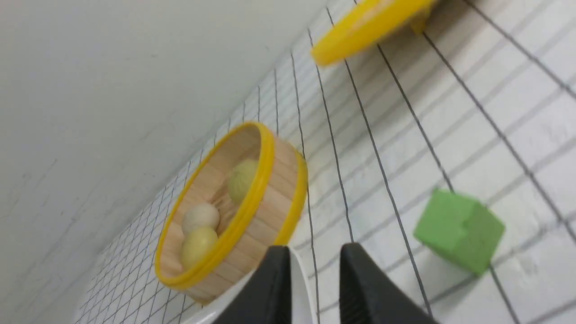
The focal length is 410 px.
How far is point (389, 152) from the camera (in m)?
0.384
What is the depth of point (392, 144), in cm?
38.6
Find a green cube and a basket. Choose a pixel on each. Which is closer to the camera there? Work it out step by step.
Green cube: at (459, 230), depth ~ 24.1 cm
Basket: at (257, 226), depth ~ 41.9 cm
Comparison: 24.1 < 41.9
Answer: green cube
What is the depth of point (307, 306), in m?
0.339
